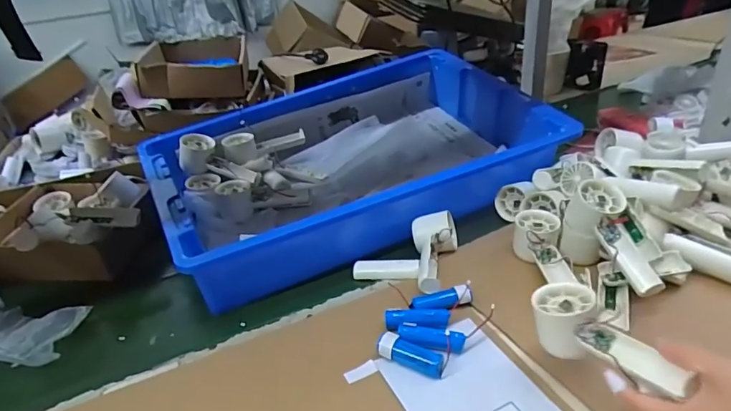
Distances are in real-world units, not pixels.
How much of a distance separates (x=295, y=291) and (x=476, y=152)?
43.1 centimetres

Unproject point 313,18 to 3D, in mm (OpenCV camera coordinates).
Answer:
(-288, -1040, 2618)

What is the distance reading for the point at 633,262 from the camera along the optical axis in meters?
0.55

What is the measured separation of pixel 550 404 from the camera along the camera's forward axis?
45.5 centimetres

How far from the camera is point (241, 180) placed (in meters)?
0.80

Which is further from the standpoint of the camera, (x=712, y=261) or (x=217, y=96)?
(x=217, y=96)

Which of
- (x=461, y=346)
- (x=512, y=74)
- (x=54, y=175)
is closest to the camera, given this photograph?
(x=461, y=346)

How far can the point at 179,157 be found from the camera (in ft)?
2.72

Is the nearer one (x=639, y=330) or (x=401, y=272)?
(x=639, y=330)

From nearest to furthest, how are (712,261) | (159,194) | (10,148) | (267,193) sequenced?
(712,261) < (159,194) < (267,193) < (10,148)

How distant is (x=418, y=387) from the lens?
0.49 m

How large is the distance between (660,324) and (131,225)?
2.328 feet

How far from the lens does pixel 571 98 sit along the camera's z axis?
1.29 metres

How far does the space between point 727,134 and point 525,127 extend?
0.35 meters

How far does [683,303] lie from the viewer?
0.55 m

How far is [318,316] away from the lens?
0.59 m

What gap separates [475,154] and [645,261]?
39.5 centimetres

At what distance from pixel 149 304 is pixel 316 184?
0.33 meters

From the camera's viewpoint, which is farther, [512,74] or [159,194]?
[512,74]

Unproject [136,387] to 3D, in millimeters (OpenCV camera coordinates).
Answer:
(-255, 203, 525)

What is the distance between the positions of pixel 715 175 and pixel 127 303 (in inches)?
35.41

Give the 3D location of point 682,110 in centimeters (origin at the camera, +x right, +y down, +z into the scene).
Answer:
(68.0, -20.4, 101.1)

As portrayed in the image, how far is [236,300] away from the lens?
0.63 meters
